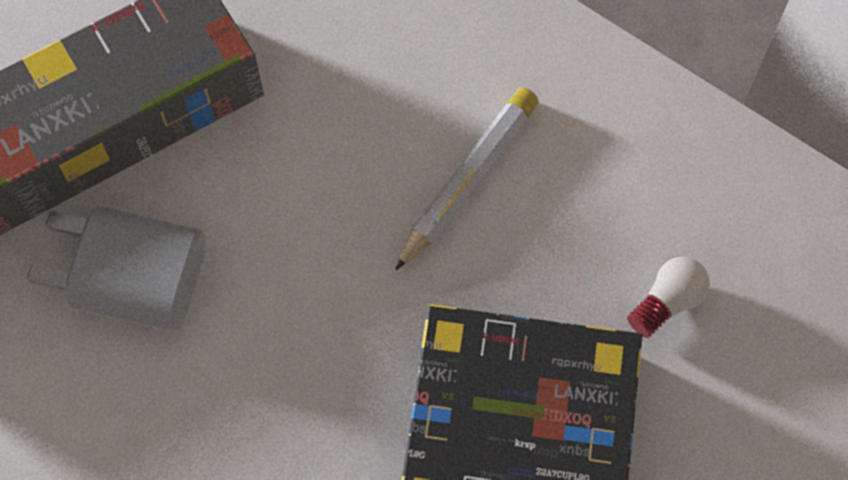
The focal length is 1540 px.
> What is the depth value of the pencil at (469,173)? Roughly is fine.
approximately 593 millimetres
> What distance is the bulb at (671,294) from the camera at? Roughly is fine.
approximately 567 millimetres
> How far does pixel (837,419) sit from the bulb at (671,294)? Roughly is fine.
approximately 77 millimetres
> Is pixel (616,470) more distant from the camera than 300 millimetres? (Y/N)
Y
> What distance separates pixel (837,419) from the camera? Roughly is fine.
approximately 568 millimetres
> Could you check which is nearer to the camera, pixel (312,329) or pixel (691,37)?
pixel (312,329)
